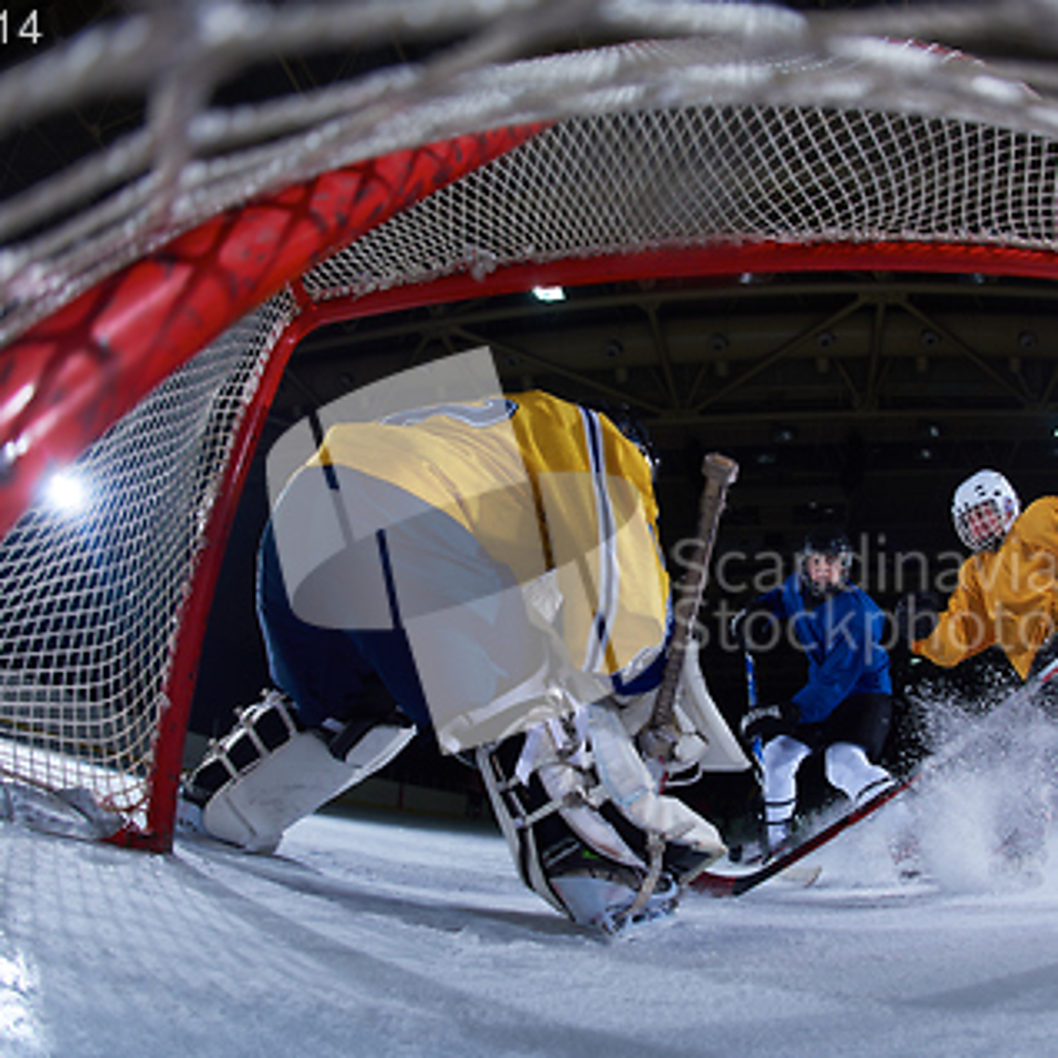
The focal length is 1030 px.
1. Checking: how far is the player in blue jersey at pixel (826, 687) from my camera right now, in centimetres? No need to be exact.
approx. 456 centimetres
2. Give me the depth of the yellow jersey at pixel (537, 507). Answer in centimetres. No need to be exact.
approx. 211 centimetres
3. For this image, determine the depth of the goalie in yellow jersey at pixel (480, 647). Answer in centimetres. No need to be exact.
approx. 194 centimetres
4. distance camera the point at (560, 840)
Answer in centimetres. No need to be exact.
approx. 194 centimetres
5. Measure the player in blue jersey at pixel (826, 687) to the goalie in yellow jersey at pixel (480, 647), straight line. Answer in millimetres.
approx. 2851 millimetres
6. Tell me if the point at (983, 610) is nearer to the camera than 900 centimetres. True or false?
true
